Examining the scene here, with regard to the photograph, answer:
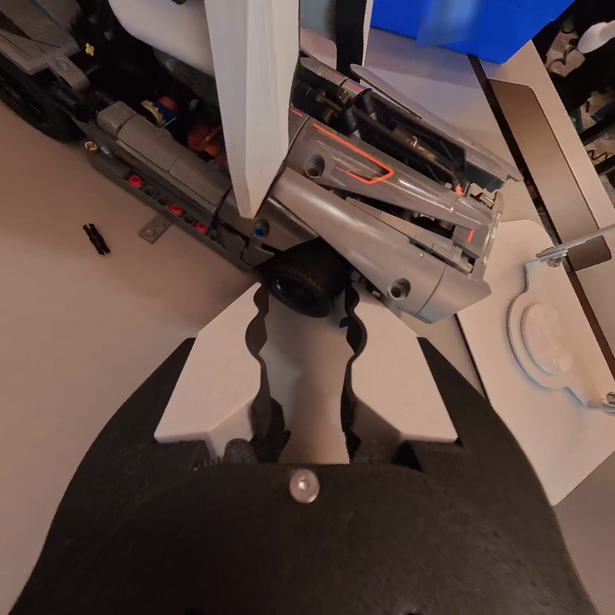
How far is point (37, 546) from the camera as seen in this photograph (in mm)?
104

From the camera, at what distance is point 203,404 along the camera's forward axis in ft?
0.225

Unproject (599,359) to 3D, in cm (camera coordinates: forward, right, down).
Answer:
(25.3, 28.7, 5.1)

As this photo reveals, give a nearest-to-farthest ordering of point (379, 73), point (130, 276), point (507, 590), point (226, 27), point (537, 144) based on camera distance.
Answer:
point (507, 590)
point (226, 27)
point (130, 276)
point (379, 73)
point (537, 144)

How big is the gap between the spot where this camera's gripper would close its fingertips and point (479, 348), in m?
0.154

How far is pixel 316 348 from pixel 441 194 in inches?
4.14

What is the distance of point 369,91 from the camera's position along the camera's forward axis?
0.110 meters

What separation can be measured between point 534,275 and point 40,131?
377 mm

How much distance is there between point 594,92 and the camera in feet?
4.011

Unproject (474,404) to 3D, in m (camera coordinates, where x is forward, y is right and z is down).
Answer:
(0.070, 0.045, 0.026)

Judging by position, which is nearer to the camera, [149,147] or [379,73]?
[149,147]

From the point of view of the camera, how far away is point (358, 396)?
72 mm

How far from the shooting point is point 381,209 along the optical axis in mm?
110

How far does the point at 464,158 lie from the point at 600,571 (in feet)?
1.050

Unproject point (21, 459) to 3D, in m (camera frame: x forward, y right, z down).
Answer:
(0.109, -0.120, 0.064)

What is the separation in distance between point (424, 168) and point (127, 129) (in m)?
0.128

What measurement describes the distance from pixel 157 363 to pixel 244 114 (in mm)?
119

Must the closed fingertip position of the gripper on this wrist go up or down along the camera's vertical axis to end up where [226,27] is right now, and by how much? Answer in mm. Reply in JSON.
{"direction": "up", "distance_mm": 52}

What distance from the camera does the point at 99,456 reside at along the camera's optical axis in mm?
57

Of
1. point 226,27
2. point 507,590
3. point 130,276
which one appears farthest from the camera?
point 130,276

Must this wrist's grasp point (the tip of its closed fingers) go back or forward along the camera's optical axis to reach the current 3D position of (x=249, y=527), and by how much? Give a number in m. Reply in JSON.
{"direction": "back", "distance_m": 0.108}

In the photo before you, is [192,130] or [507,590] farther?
[192,130]

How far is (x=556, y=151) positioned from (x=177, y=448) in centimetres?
50.4

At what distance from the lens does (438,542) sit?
43 mm

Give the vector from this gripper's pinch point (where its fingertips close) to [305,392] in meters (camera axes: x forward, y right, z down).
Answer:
(0.003, -0.002, 0.066)

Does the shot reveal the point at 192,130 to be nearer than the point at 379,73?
Yes

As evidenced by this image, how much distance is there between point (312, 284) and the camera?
0.126 metres
